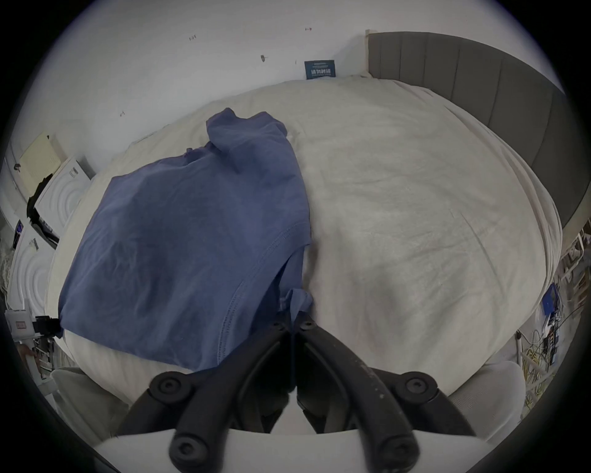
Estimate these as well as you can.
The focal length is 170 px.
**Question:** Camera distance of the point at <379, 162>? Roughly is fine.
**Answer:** Estimated at 19 cm.

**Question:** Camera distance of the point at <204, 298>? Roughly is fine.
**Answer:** Estimated at 13 cm.

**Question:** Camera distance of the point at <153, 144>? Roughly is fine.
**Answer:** Estimated at 45 cm.

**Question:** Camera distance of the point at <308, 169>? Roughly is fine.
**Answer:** Estimated at 20 cm.

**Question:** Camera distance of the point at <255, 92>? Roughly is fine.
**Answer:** Estimated at 58 cm.

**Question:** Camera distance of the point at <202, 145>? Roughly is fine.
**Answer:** Estimated at 29 cm.

